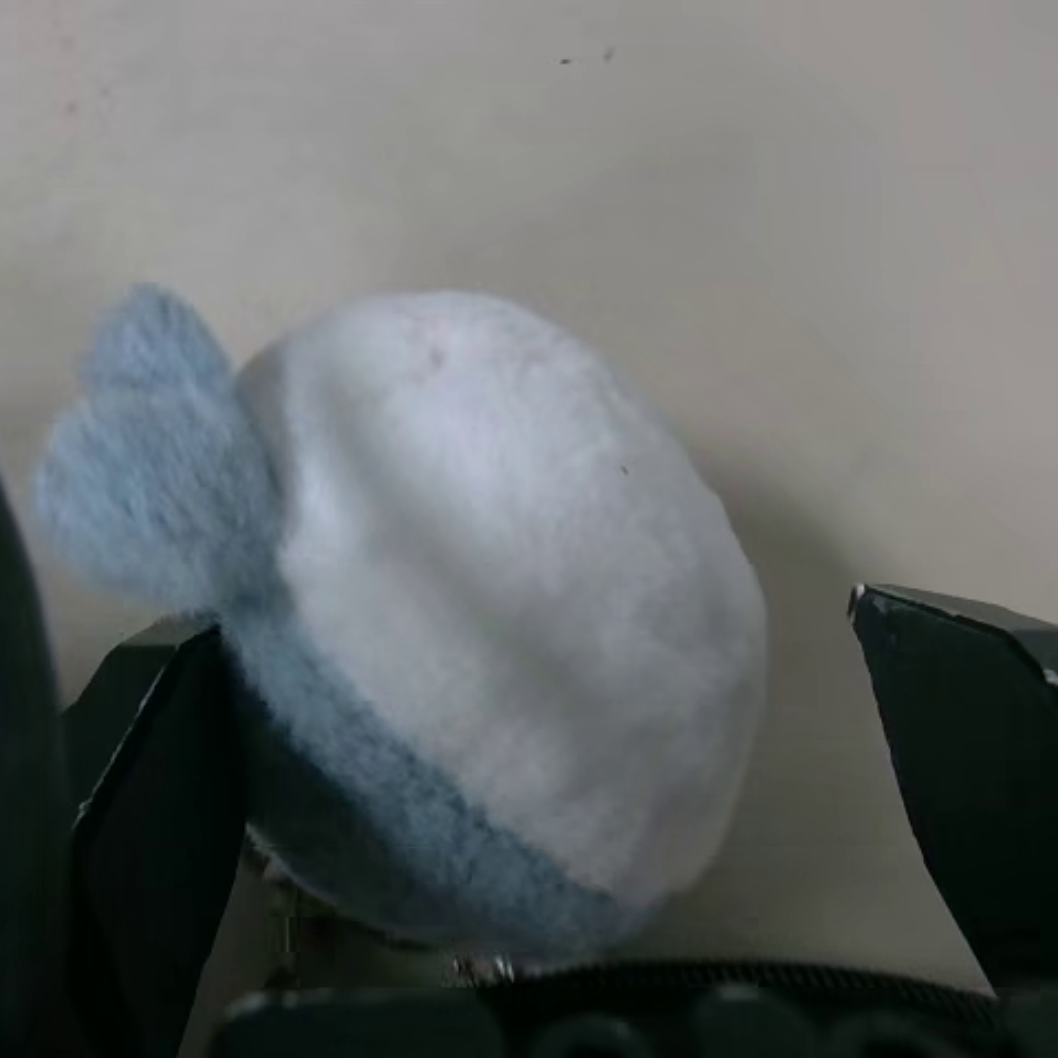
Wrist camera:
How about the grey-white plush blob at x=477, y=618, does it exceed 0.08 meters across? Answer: No
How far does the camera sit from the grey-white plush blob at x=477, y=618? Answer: 7.4 centimeters
